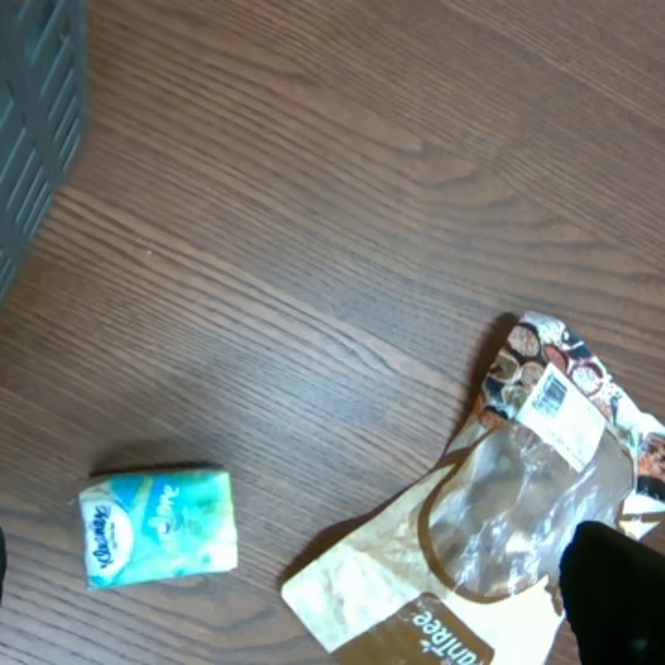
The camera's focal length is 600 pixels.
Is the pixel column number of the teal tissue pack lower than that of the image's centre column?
yes

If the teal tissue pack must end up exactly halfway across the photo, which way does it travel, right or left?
right

